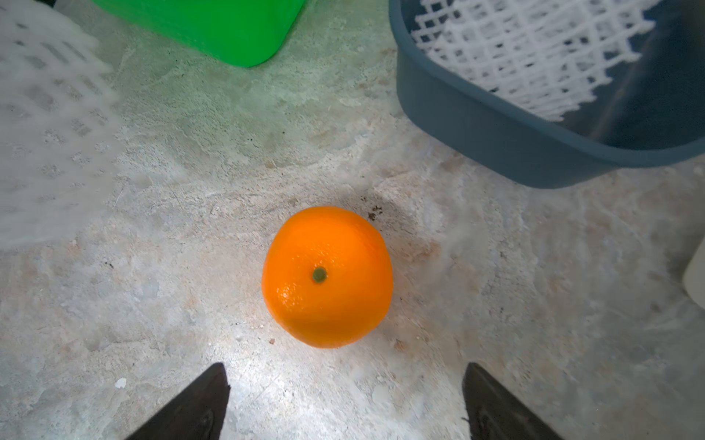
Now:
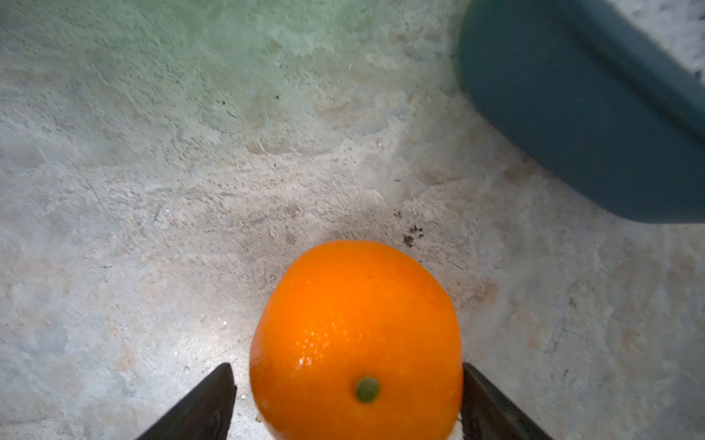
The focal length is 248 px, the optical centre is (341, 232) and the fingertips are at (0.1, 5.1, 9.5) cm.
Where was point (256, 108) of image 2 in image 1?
[271, 140]
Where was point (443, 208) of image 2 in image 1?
[395, 193]
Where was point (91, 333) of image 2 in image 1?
[172, 285]
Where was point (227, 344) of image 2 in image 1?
[252, 290]
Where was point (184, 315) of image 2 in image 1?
[226, 272]
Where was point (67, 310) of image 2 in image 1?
[159, 270]
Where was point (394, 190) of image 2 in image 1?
[360, 183]
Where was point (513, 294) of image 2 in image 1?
[453, 251]
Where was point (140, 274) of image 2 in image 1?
[201, 247]
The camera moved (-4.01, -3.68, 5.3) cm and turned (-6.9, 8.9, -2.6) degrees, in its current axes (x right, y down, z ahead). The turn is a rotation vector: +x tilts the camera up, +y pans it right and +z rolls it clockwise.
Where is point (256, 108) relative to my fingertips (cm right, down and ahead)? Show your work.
In image 1: (271, 140)
Lens distortion: small
With the camera's turn undone = (271, 140) rotated by (6.9, -8.9, 2.6) degrees = (227, 93)
Disparity in x = 227 - 256 = -29 px
Pixels from centre = 227 - 341 = -114 px
Depth = (focal length · move right - pixels from centre · move ahead) / disparity = (248 · (-4.01) - (-114) · 5.3) / (-29) = (-994.48 - (-604.2)) / (-29) = -390.28 / (-29) = 13.5 cm
Right of the camera ≈ -4.6 cm
Down from the camera ≈ -6.3 cm
From the fingertips = (right, down, depth) - fingertips = (-4.6, -6.3, 13.5) - (0.1, 5.1, 9.5) = (-4.7, -11.4, 4.0) cm
Between the fingers? no
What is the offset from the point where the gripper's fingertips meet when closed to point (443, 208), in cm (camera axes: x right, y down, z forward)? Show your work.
In image 1: (395, 193)
Lens distortion: small
With the camera's turn undone = (395, 193) rotated by (6.9, -8.9, 2.6) degrees = (359, 164)
Disparity in x = 359 - 443 = -84 px
Pixels from centre = 359 - 341 = 18 px
Depth = (focal length · move right - pixels from centre · move ahead) / disparity = (248 · (-4.01) - 18 · 5.3) / (-84) = (-994.48 - 95.4) / (-84) = -1089.88 / (-84) = 13.0 cm
Right of the camera = (x - centre x) · depth / focal length = (443 - 341) · 13.0 / 248 = 5.3 cm
Down from the camera = (y - centre y) · depth / focal length = (208 - 232) · 13.0 / 248 = -1.3 cm
From the fingertips = (right, down, depth) - fingertips = (5.3, -1.3, 13.0) - (0.1, 5.1, 9.5) = (5.2, -6.4, 3.5) cm
Between the fingers? no
